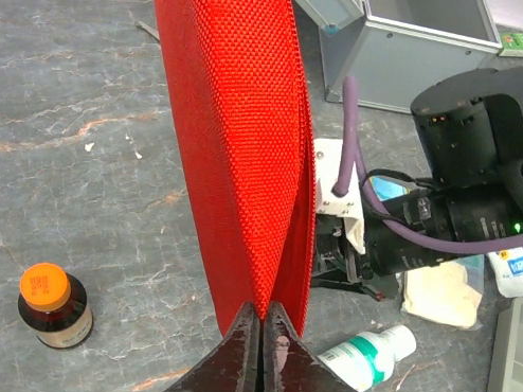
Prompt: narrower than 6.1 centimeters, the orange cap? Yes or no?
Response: yes

